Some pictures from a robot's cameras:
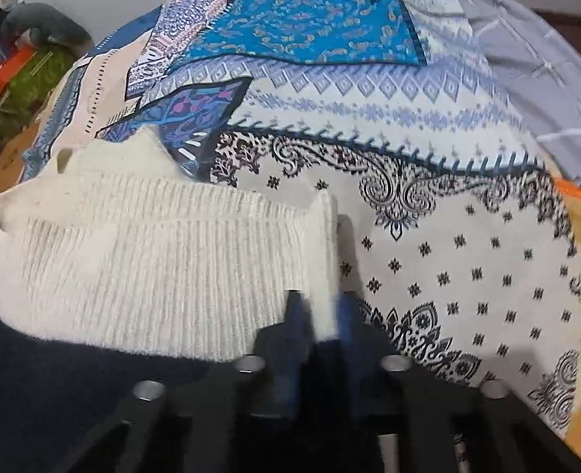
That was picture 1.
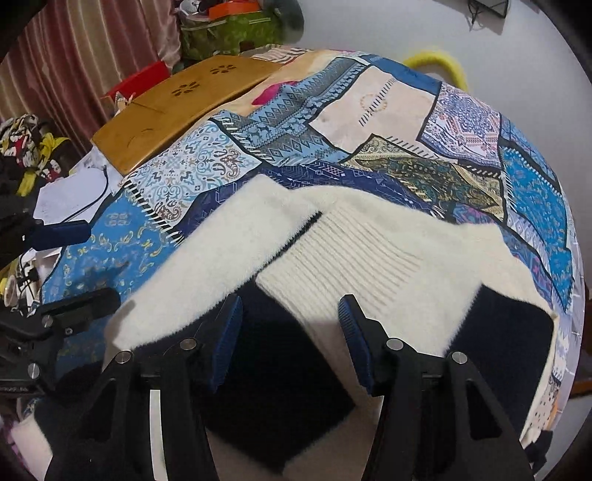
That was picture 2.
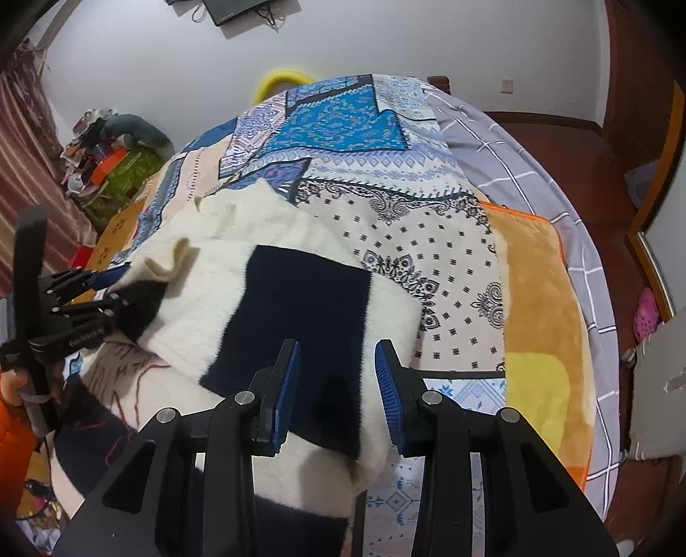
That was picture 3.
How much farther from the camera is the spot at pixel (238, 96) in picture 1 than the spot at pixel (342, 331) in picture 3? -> 0.031 meters
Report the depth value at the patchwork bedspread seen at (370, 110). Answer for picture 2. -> 0.359 meters
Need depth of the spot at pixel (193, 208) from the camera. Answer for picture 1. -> 0.155 meters
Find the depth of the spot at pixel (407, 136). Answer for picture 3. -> 0.354 meters
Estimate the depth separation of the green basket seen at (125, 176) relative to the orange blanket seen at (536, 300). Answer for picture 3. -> 0.913 meters
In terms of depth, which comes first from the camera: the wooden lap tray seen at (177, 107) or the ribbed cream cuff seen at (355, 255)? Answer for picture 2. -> the ribbed cream cuff
